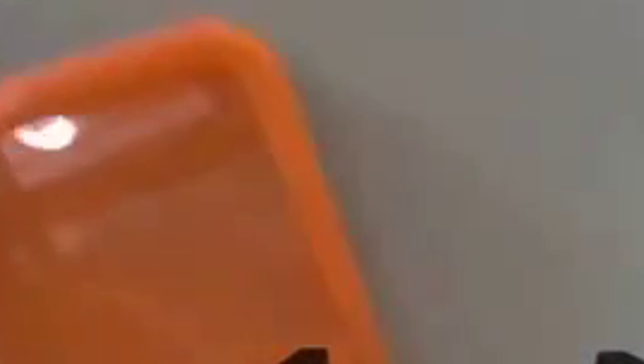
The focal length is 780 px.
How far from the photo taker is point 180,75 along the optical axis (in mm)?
164

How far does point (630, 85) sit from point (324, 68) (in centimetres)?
6.8

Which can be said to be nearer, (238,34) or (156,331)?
(238,34)

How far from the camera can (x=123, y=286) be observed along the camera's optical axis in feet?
0.629

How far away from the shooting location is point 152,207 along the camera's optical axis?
0.594 ft

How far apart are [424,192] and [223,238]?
48 millimetres

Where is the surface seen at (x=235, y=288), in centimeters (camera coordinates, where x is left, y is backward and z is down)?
(2.1, -19.1, 2.6)

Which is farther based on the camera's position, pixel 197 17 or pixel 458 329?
pixel 458 329

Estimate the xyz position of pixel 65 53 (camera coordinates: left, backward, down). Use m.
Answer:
(0.053, -0.170, -0.026)

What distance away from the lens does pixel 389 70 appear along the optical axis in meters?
0.170

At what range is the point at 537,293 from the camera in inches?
7.73

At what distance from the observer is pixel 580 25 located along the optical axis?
0.541ft

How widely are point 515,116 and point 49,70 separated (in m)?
0.100

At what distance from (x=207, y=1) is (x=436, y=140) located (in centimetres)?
5.8

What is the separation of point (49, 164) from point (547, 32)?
0.112 m

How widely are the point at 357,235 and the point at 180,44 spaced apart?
0.062m

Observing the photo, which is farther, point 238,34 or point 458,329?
point 458,329

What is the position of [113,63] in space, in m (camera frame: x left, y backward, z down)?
(0.041, -0.161, -0.023)

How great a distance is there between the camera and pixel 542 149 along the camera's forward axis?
0.178 metres

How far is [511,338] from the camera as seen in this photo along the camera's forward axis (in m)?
0.203

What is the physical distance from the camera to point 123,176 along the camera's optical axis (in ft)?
0.582
